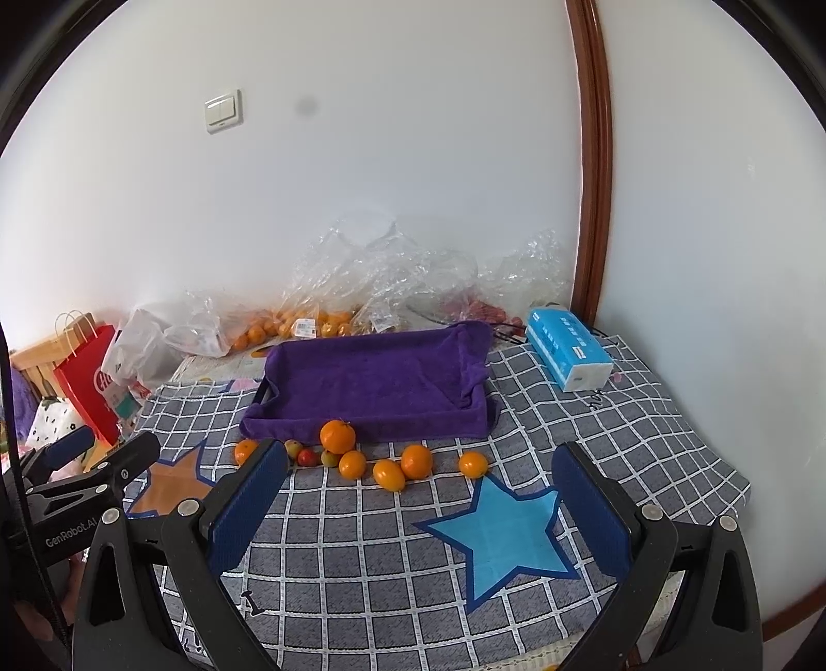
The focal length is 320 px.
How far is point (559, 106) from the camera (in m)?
0.490
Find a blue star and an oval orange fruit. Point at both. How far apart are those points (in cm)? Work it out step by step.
Blue star: at (503, 534), depth ≈ 27.8 cm
Oval orange fruit: at (417, 460), depth ≈ 34.0 cm
Offset in the image plane ≈ 11.0 cm
Depth offset = 34.0 - 27.8 = 6.2 cm
Total distance = sqrt(offset in the image plane^2 + depth offset^2) = sqrt(11.0^2 + 6.2^2) = 12.6 cm
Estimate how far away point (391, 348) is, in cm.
55.8
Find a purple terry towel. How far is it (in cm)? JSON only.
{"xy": [414, 385], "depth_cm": 48.3}
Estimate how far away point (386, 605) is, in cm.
22.4
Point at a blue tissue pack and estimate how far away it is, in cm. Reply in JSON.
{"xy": [577, 362], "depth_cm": 41.5}
